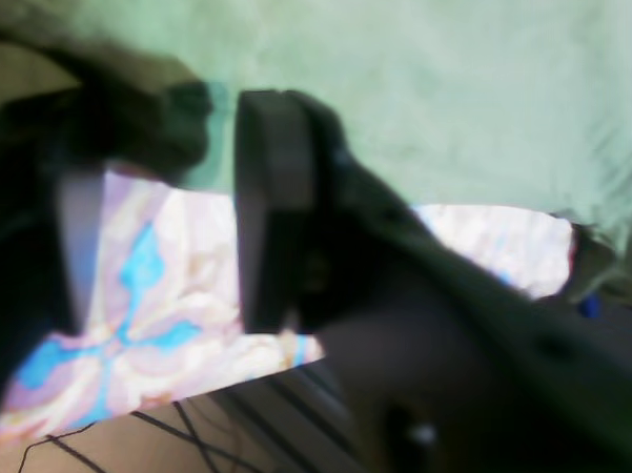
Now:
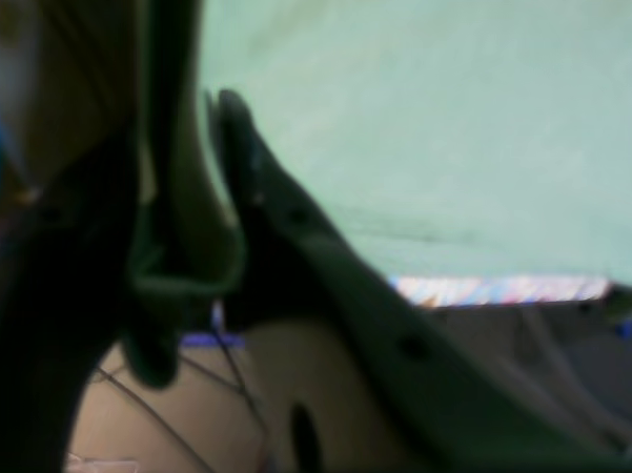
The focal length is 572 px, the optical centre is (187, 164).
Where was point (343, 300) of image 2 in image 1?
on the gripper
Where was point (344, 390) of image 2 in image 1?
on the gripper
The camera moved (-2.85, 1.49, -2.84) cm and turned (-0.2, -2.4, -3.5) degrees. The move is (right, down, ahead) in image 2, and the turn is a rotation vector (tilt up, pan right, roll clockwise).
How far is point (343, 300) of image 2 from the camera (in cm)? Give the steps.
Same point in image 1: it moves with the camera, so can't triangulate
Estimated depth: about 7.0 cm
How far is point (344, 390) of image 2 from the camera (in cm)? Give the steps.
Same point in image 1: it moves with the camera, so can't triangulate
Estimated depth: about 6.6 cm
